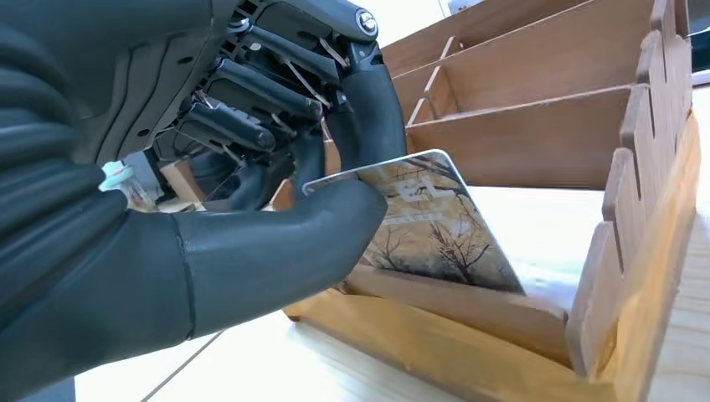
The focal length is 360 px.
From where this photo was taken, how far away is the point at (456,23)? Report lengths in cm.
~23.0 centimetres
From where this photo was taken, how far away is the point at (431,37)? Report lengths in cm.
~24.5 centimetres
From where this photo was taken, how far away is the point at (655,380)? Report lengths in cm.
~12.8 centimetres
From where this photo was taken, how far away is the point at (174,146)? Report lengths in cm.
~106.3 centimetres
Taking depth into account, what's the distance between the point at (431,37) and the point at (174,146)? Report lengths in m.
~1.011 metres
